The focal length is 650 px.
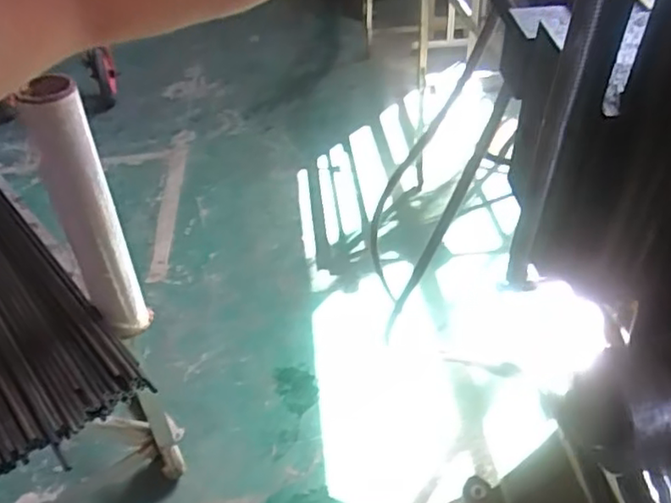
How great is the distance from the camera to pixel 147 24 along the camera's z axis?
0.327 metres

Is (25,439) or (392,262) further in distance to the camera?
(392,262)

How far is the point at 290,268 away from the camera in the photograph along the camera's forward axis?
7.486ft

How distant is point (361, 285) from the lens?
2.227 meters

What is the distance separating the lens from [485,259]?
88.58 inches

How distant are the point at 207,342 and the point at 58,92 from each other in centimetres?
116.6

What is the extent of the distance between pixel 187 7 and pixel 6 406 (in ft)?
3.317

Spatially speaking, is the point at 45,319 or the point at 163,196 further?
the point at 163,196

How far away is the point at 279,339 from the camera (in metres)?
2.062

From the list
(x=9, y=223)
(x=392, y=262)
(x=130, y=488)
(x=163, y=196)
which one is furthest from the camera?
(x=163, y=196)

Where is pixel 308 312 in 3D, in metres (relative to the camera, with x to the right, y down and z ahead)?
(-0.085, 0.200, 2.131)

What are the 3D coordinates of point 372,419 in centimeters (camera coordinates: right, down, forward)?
(10.5, 47.4, 183.1)

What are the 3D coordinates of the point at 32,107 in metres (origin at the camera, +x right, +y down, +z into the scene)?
(-0.446, -0.212, 0.996)

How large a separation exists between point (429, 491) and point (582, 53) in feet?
4.775

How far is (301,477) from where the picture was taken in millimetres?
1667

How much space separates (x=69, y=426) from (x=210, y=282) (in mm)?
1188

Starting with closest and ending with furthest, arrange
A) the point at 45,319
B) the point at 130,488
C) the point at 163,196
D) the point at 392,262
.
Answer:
the point at 45,319 → the point at 130,488 → the point at 392,262 → the point at 163,196

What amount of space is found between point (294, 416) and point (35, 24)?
5.264ft

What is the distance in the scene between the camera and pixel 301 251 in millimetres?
2322

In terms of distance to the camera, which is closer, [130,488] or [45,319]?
[45,319]

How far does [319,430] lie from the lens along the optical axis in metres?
1.760

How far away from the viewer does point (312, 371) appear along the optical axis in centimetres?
194.6

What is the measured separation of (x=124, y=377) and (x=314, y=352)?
934 mm
